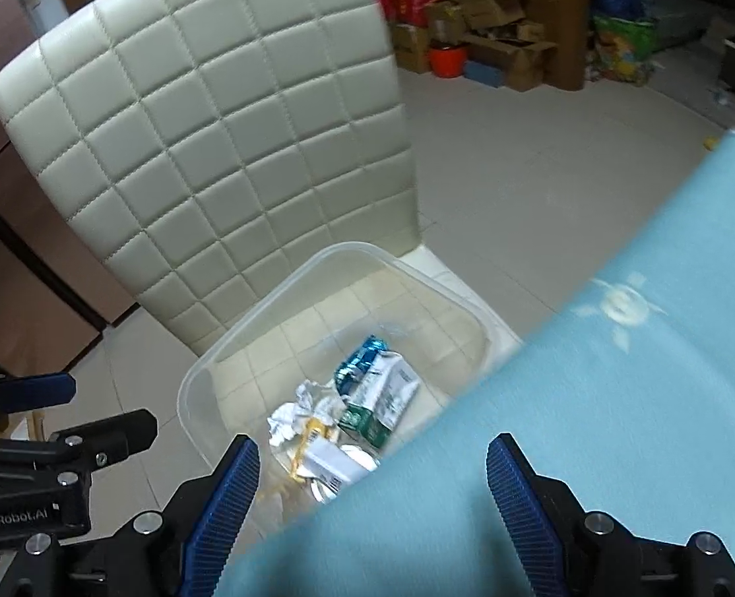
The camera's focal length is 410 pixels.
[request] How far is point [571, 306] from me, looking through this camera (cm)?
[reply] about 19.1 cm
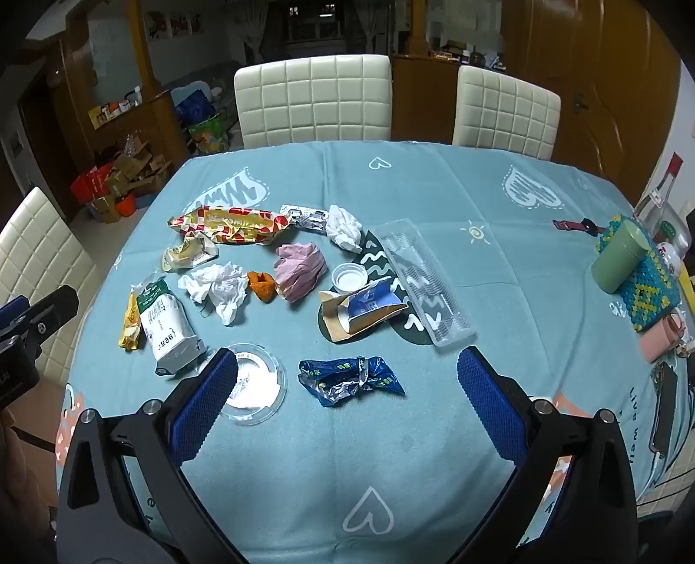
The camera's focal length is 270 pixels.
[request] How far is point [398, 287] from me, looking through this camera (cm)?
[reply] about 30.6 cm
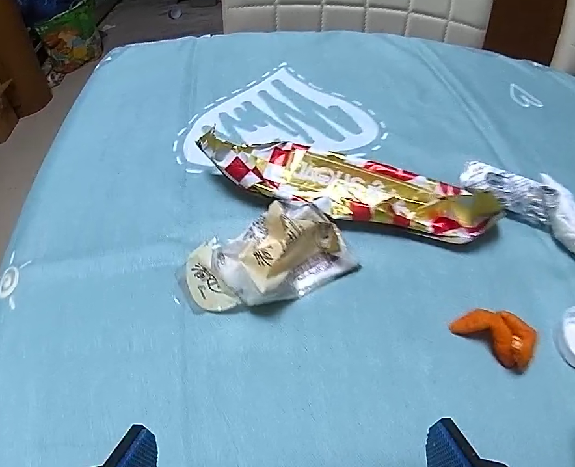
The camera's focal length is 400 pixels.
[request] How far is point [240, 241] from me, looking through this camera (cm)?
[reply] about 21.8 cm
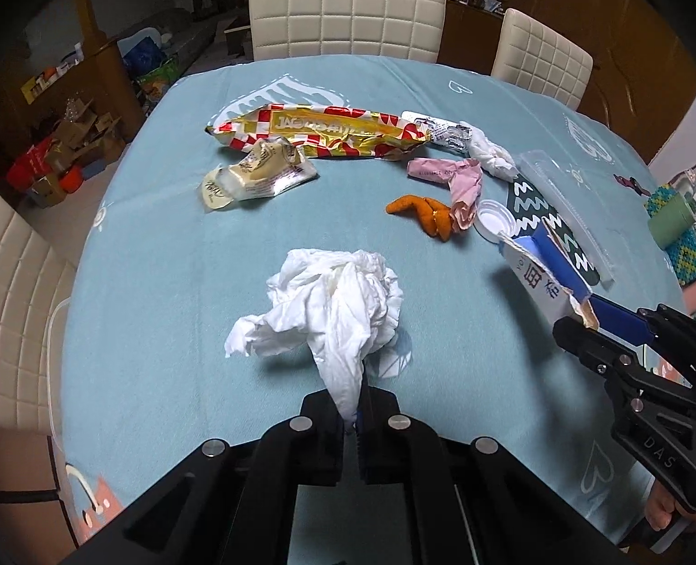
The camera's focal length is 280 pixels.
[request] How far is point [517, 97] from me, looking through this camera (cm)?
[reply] about 38.4 cm
